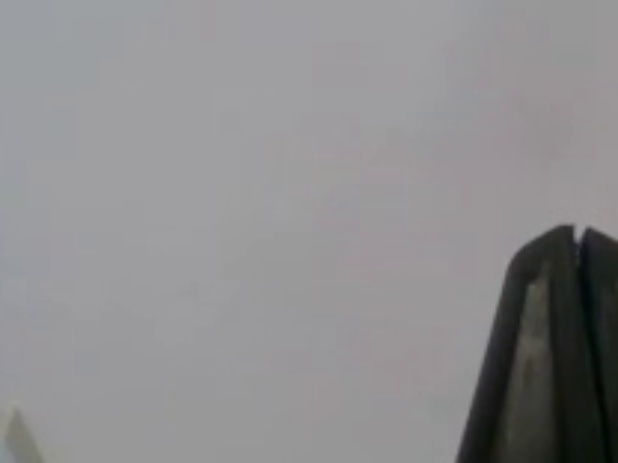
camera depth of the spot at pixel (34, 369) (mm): 727
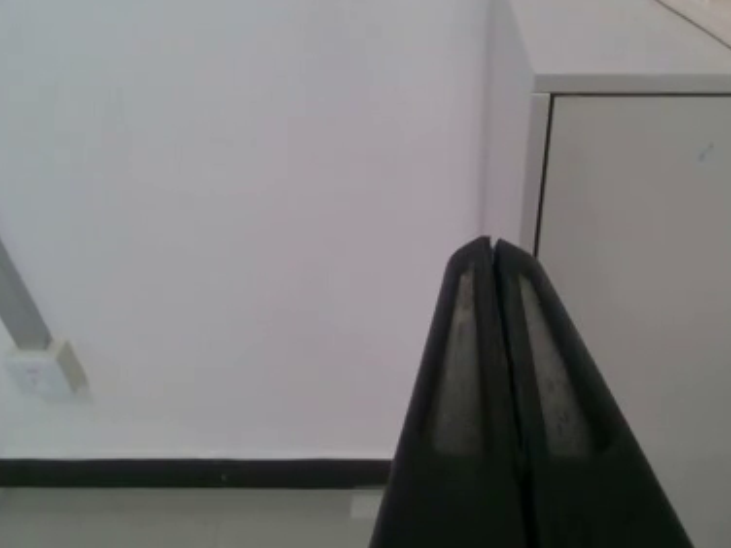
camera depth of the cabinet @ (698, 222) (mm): 308
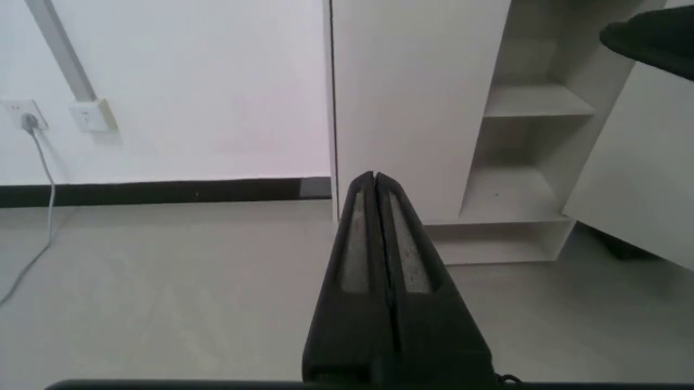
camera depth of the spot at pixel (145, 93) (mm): 703
